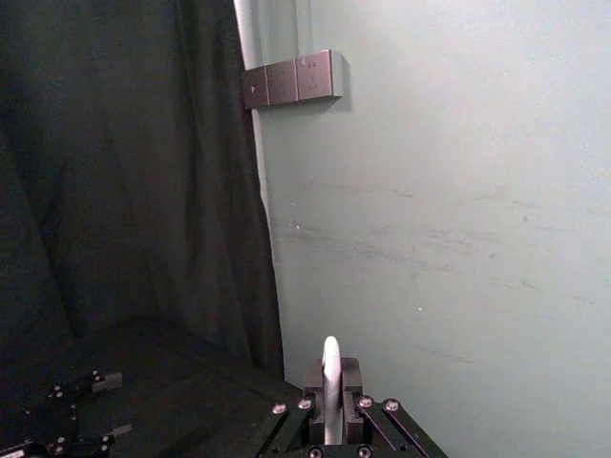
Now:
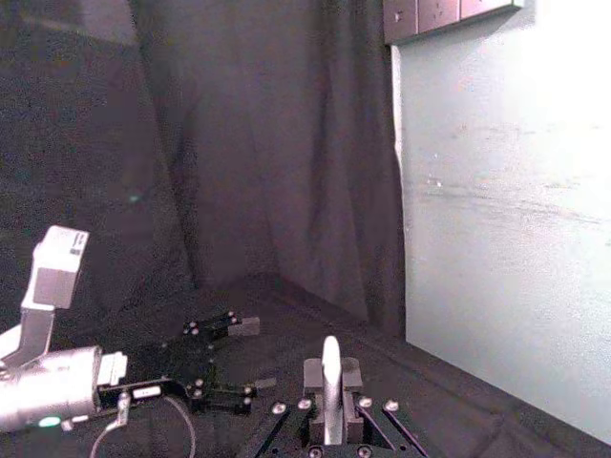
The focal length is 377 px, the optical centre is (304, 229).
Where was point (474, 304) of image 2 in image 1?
[331, 326]
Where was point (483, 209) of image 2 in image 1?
[331, 248]
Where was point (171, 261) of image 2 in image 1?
[46, 316]
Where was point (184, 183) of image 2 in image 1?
[56, 240]
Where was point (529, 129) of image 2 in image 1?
[356, 188]
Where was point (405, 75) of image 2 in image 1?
[265, 135]
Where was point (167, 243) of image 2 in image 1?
[40, 299]
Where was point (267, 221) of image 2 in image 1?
[146, 267]
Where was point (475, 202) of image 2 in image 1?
[325, 243]
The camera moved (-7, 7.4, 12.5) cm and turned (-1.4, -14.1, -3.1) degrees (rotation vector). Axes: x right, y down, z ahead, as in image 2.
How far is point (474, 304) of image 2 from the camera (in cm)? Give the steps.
Match in image 1: (331, 326)
Lens distortion: small
Corrected for the turn = (331, 326) rotated by (1.4, 14.1, 3.1) degrees = (422, 325)
Disparity in x = 422 - 474 = -52 px
Pixels from centre = 422 - 304 = 118 px
Depth = (focal length * move right - pixels from centre * move ahead) / disparity = (377 * (-7) - 118 * 12.5) / (-52) = (-2639 - 1475) / (-52) = -4114 / (-52) = 79.1 cm
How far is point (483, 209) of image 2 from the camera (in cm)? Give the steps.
Match in image 1: (331, 248)
Lens distortion: small
Corrected for the turn = (331, 248) rotated by (1.4, 14.1, 3.1) degrees = (427, 244)
Disparity in x = 427 - 483 = -56 px
Pixels from centre = 427 - 304 = 123 px
Depth = (focal length * move right - pixels from centre * move ahead) / disparity = (377 * (-7) - 123 * 12.5) / (-56) = (-2639 - 1537.5) / (-56) = -4176.5 / (-56) = 74.6 cm
